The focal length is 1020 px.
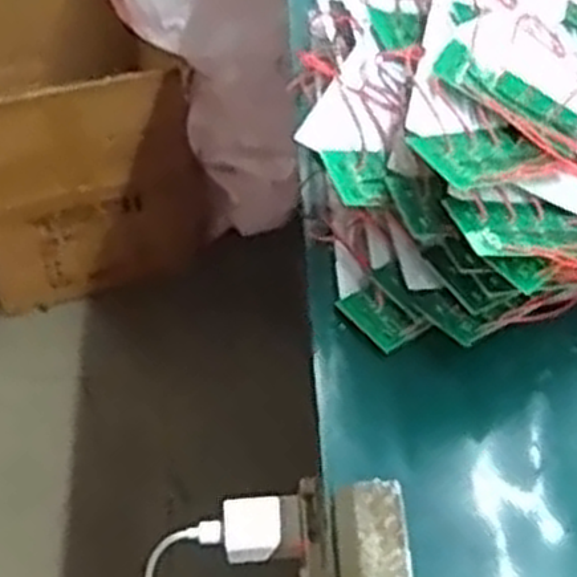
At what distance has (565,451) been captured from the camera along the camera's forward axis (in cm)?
59.4

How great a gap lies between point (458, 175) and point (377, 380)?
13.2 cm

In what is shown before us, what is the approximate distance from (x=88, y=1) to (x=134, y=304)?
0.509 m

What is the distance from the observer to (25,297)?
1.523 m

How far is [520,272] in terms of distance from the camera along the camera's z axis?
1.932 feet

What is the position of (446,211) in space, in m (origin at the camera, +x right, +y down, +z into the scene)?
(0.092, -0.044, 0.598)

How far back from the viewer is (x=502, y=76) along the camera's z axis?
2.103 feet

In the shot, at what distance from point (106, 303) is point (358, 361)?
1.247m

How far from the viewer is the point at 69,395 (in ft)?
4.781

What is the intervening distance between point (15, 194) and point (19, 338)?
0.218 meters

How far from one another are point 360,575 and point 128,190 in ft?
3.406

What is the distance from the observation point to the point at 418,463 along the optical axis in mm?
591

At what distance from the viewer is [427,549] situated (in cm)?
55.2

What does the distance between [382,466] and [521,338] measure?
5.13 inches

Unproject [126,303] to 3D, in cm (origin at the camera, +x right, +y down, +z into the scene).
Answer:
(-28.0, 3.0, 183.1)

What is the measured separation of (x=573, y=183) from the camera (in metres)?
0.620

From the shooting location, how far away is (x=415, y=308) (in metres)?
0.637

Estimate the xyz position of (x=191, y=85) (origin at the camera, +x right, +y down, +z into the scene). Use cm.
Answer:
(-12.5, -26.3, 141.7)
